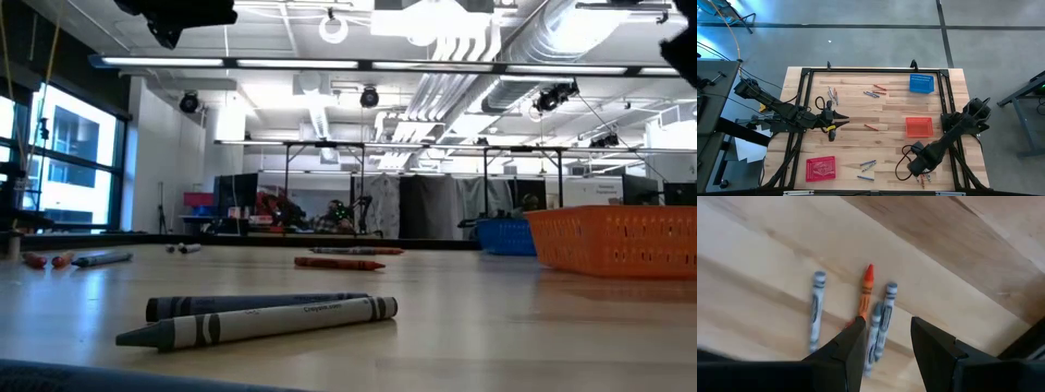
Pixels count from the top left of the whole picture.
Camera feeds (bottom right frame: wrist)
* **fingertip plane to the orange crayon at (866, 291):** 0.04 m
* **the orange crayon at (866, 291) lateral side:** Left
